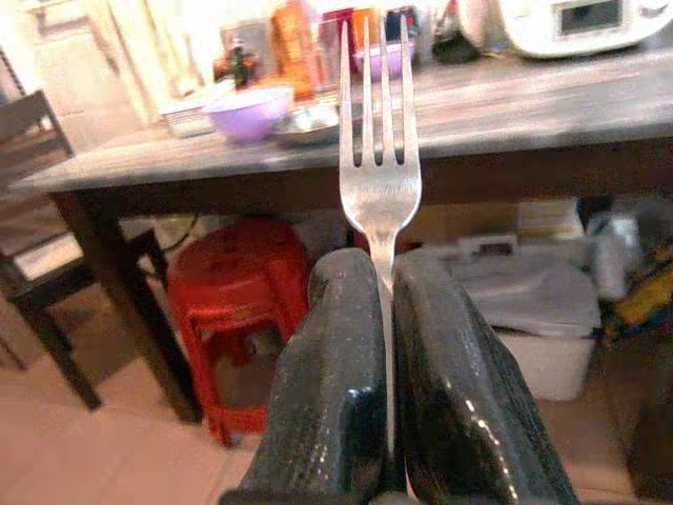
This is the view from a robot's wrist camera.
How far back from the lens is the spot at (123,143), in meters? 0.896 meters
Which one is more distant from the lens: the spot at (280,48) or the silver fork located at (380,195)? the spot at (280,48)
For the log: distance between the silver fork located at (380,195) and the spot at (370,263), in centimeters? 2.8 centimeters
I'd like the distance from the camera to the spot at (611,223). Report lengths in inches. 39.5 inches
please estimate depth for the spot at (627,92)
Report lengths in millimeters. 529 millimeters
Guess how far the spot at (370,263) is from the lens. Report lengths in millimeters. 94 millimeters
